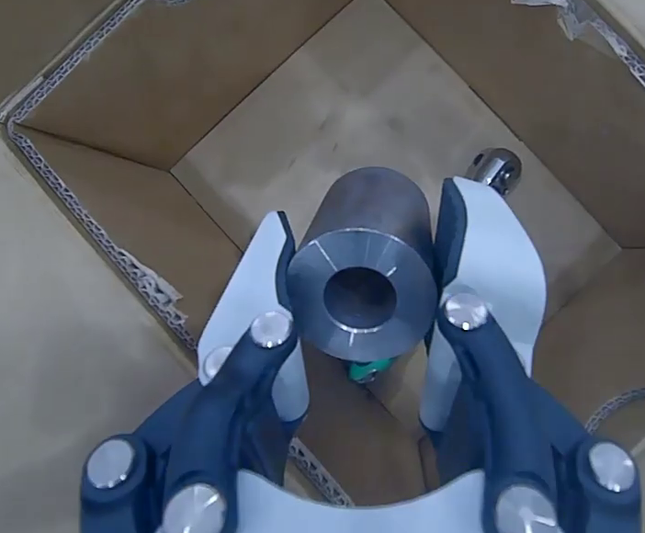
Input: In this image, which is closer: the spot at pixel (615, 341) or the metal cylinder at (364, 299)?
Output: metal cylinder at (364, 299)
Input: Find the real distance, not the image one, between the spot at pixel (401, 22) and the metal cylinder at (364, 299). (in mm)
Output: 290
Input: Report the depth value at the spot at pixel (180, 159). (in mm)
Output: 358
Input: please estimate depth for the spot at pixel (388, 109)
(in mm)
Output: 334
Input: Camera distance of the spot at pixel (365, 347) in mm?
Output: 118
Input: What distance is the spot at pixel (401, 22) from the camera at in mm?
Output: 326
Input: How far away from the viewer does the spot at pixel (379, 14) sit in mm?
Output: 327
